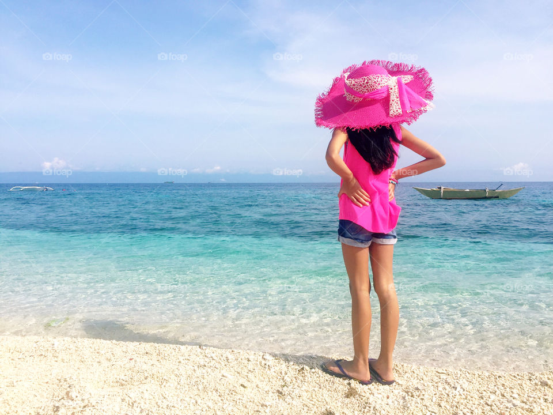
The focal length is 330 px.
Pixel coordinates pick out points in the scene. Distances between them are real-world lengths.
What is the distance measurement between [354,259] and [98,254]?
865cm

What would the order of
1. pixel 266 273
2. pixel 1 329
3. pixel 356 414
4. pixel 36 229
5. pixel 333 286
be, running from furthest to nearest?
pixel 36 229 → pixel 266 273 → pixel 333 286 → pixel 1 329 → pixel 356 414

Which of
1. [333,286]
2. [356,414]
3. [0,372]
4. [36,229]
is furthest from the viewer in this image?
[36,229]

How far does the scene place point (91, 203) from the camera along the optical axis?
99.7ft

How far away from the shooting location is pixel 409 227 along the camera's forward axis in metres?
14.2

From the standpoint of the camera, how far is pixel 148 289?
229 inches

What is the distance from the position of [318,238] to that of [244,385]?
903 cm

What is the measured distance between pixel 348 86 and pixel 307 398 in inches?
85.2

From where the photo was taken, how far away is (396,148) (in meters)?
2.37

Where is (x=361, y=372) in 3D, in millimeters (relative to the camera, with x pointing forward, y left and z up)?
(2488, -636, -1235)

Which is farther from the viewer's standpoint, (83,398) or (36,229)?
(36,229)

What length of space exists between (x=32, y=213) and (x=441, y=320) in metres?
24.1

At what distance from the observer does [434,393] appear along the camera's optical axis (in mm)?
2359

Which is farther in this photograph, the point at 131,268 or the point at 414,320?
the point at 131,268

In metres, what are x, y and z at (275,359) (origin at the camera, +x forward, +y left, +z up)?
(2.88, 0.01, -1.31)

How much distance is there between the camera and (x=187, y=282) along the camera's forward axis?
6.24 m

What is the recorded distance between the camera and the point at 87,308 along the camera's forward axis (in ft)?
15.8

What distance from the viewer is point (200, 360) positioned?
111 inches

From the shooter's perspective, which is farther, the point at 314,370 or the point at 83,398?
the point at 314,370

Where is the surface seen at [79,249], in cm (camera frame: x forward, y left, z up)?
(982, 583, -123)

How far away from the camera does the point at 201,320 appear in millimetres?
4316

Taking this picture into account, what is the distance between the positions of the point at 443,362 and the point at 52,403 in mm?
3150

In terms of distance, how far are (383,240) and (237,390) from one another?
1497mm
